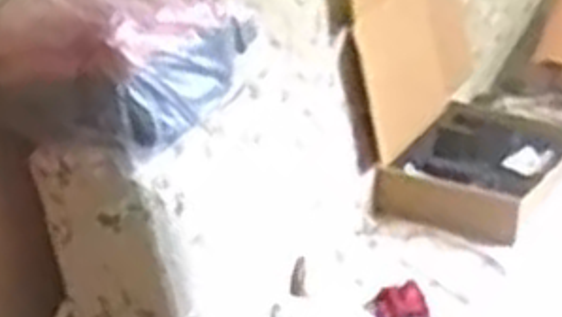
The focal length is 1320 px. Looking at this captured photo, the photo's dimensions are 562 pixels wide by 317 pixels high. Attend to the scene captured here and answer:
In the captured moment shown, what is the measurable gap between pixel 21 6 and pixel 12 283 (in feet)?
1.32

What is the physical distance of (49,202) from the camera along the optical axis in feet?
5.41

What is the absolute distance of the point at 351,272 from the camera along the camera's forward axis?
2.24 meters

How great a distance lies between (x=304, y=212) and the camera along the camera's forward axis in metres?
2.15

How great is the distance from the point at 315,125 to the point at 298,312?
315mm

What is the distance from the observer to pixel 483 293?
2243 millimetres

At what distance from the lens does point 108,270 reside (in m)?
1.65

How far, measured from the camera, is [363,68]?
245.4cm

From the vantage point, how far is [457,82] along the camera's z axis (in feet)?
9.42

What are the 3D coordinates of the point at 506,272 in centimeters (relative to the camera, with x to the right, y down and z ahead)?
(39.3, 19.9, 232.2)

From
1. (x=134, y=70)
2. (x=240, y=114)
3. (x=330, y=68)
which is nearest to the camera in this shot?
(x=134, y=70)

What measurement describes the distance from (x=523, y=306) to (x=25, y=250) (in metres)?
0.94

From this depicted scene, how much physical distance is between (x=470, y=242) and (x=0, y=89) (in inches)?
39.92

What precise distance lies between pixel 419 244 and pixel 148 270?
84.1 cm

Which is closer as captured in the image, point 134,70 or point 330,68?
point 134,70

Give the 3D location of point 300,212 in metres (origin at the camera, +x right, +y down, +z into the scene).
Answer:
(0.032, 0.087, 2.132)

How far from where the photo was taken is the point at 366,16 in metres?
2.50

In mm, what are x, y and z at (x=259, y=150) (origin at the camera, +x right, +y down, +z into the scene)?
(-33, -13, 1978)

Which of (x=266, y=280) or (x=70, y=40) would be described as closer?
(x=70, y=40)

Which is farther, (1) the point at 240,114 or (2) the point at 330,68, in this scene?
(2) the point at 330,68

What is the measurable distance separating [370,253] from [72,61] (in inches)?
36.38

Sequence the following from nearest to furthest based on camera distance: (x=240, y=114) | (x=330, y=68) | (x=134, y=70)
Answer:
1. (x=134, y=70)
2. (x=240, y=114)
3. (x=330, y=68)

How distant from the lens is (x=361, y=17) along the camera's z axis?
2.49 metres
